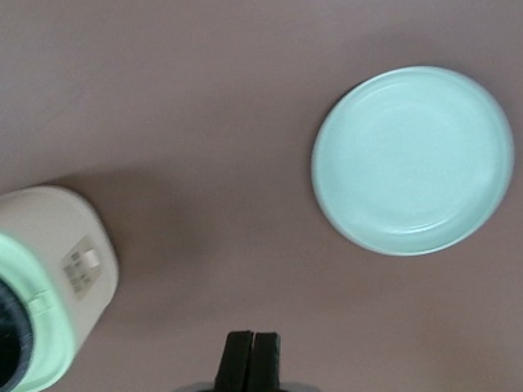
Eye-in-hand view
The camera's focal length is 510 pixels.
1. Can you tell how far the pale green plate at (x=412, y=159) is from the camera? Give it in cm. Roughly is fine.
about 54 cm
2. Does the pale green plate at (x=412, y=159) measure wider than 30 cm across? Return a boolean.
false
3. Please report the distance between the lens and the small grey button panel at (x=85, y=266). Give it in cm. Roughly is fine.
about 50 cm
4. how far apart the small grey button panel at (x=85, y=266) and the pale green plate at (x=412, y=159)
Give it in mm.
about 348 mm
